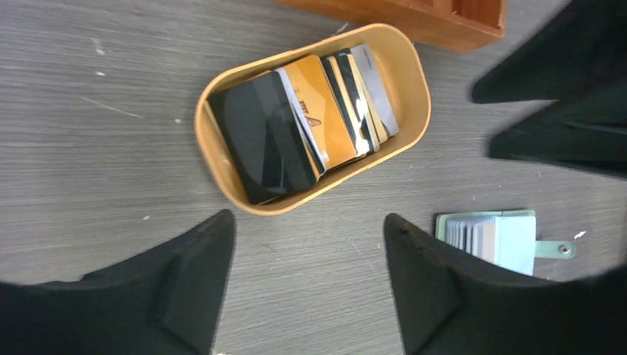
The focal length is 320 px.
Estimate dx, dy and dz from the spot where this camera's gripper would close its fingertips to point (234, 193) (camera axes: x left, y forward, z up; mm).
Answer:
(52, 69, 8)

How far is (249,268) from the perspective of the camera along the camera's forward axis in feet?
0.849

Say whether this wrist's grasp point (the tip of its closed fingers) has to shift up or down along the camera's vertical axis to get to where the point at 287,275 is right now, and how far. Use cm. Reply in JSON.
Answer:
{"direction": "down", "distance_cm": 6.4}

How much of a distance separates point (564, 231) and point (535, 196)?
83 mm

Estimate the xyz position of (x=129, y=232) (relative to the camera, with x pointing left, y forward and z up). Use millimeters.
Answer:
(129, 223, -37)

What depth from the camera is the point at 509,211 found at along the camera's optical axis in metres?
0.374

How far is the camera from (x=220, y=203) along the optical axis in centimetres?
24.8

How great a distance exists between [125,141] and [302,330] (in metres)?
0.209

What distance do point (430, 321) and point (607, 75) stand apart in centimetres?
19.4

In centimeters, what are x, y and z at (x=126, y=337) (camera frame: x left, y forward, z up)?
(3.7, 6.3, -3.2)

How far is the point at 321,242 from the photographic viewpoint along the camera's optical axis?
0.933 ft

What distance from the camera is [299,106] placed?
0.240 meters

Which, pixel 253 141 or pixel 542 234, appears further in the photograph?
pixel 542 234

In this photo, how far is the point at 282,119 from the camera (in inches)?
8.89

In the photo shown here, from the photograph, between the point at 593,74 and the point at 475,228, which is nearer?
the point at 593,74

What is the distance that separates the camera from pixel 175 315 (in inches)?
3.35

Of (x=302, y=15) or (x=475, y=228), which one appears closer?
(x=302, y=15)

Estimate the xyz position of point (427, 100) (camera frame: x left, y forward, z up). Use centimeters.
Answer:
(-9.5, 26.5, 6.6)

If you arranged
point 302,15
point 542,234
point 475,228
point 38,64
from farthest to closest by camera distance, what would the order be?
1. point 542,234
2. point 475,228
3. point 302,15
4. point 38,64

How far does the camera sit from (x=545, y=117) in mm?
149

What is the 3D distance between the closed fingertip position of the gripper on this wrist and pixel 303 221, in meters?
0.128

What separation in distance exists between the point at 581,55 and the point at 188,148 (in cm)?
25.5

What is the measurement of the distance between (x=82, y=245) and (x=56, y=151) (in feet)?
0.207

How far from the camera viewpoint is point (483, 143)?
1.185ft

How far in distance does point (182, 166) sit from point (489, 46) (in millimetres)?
351

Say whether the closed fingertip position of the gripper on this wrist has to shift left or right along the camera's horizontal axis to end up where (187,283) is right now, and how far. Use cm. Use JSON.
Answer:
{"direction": "left", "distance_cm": 3.4}

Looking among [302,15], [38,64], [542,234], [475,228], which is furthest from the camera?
[542,234]
